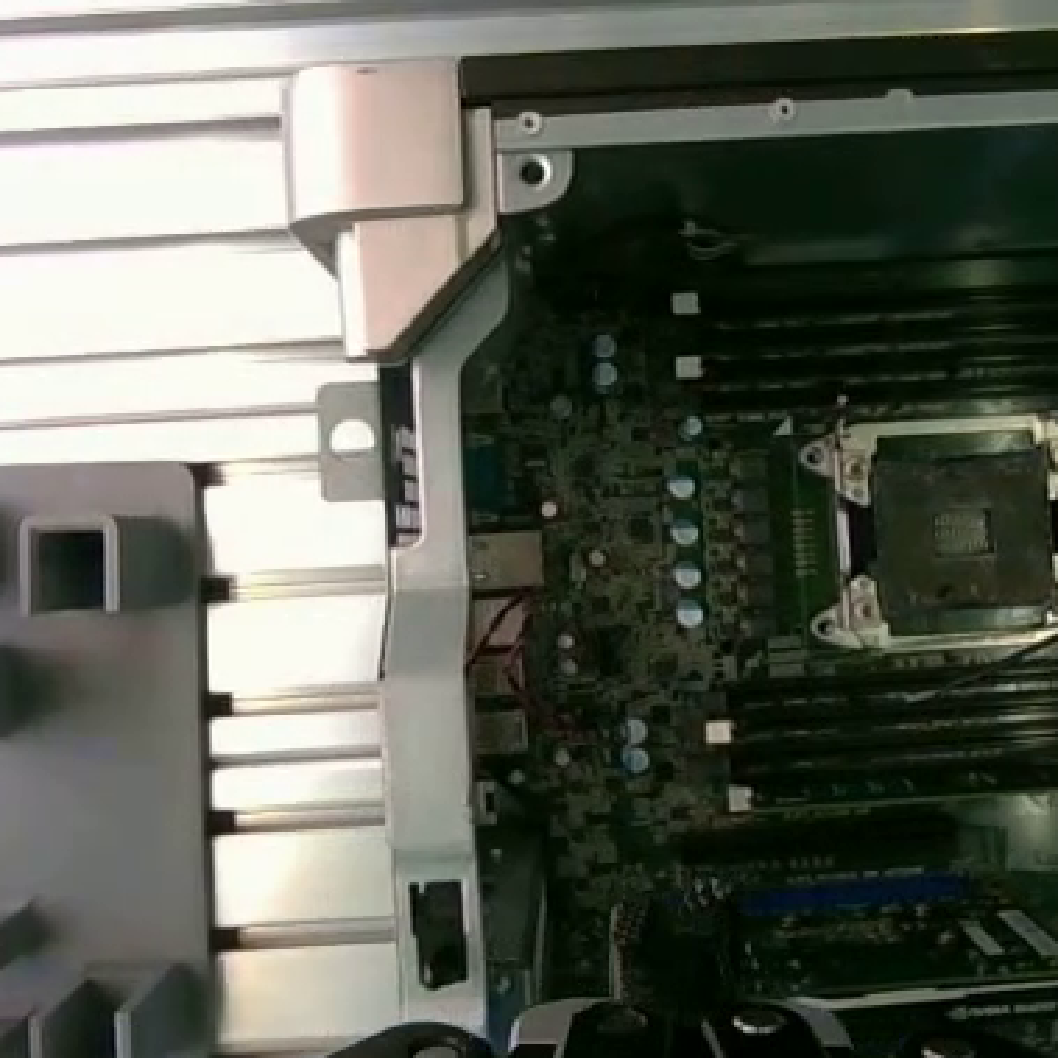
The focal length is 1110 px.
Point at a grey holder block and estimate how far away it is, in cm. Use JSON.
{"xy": [127, 1020], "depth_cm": 33.1}
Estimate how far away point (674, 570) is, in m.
0.357
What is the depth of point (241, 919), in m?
0.376
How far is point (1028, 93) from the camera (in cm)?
21.7
